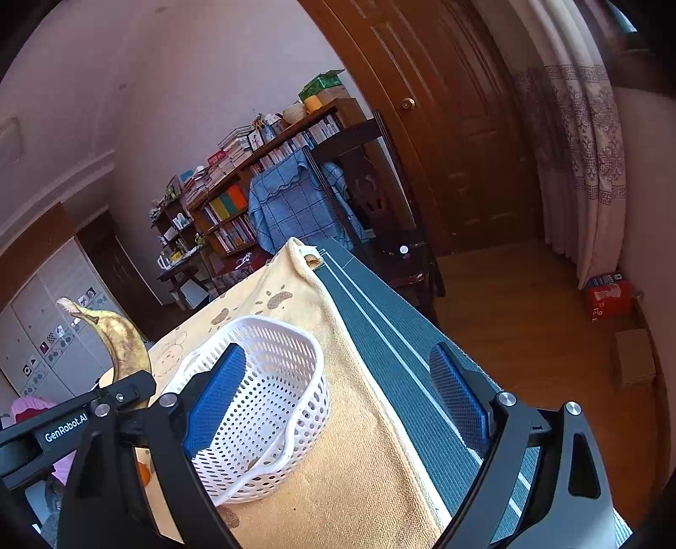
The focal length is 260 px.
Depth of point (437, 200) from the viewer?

around 137.3 cm

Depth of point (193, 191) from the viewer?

around 180.6 cm

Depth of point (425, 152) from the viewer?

around 123.4 cm

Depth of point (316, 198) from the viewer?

around 124.1 cm

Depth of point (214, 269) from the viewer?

around 220.9 cm

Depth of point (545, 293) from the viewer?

around 90.6 cm

